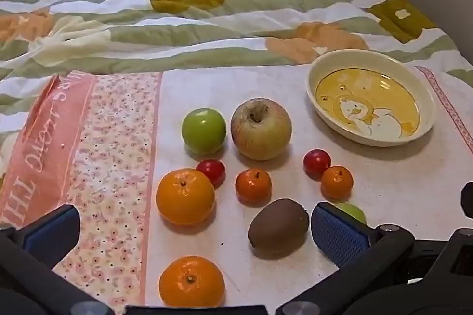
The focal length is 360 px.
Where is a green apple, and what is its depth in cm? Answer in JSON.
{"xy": [202, 132], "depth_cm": 42.5}
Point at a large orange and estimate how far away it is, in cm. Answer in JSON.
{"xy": [191, 282], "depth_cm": 29.2}
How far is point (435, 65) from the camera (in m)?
0.771
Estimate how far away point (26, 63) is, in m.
0.961
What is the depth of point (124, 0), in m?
1.129
